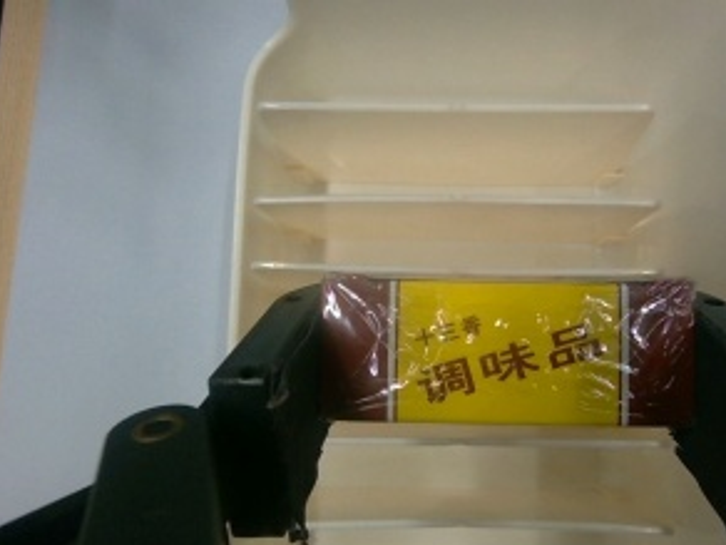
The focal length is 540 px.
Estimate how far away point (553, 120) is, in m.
0.17
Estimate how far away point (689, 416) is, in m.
0.08
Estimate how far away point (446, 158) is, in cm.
20.2
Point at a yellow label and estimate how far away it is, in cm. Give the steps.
Location: (505, 347)
Edge pixels: (396, 351), (618, 355)
Span in the image = sqrt((618 - 396)**2 + (355 - 351)**2) = 222 px
True span ~ 3.0 cm
Depth = focal length * true span / span in the image = 540 * 3.0 / 222 = 7.3 cm
